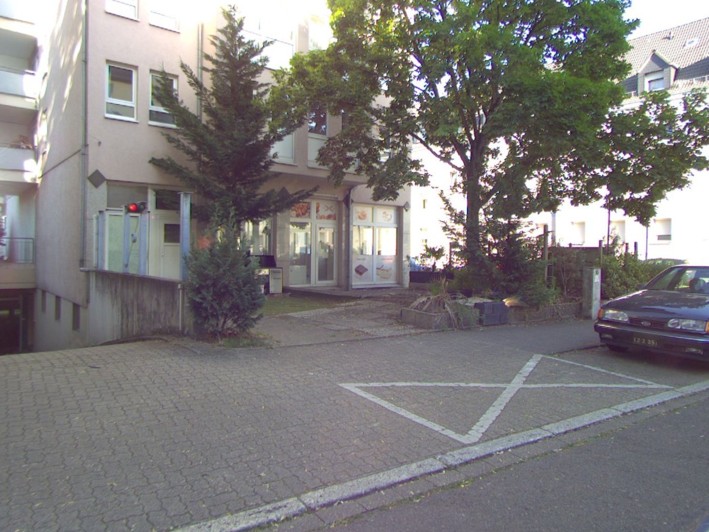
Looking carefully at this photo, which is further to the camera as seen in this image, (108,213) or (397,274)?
(397,274)

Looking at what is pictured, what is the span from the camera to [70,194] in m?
14.5

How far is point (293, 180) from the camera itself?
16996mm

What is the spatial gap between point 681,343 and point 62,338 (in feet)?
51.8

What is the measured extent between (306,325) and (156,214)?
7243 mm

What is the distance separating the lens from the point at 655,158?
38.9ft

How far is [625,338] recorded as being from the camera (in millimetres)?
7626

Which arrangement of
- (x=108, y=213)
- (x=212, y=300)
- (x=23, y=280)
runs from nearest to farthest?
(x=212, y=300)
(x=108, y=213)
(x=23, y=280)

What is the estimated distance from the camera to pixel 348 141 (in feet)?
35.3

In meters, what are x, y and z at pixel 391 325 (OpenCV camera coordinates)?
(0.65, 1.05, 9.47)

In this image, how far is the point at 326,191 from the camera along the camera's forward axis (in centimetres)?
1790

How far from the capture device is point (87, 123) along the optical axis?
41.9 feet

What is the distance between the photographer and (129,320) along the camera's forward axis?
10192 mm

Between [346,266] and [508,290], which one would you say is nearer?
[508,290]

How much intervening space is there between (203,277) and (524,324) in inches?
247

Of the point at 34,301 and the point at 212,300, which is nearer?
the point at 212,300

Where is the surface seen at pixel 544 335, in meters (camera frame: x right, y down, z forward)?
(3.29, 1.15, 9.23)

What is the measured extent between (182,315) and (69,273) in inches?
342

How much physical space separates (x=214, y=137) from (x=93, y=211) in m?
3.87

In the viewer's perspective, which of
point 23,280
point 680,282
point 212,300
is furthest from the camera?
point 23,280

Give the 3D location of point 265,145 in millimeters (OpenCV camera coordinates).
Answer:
(-2396, -3099, 13591)

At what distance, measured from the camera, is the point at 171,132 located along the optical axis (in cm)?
1422

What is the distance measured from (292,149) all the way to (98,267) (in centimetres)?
665
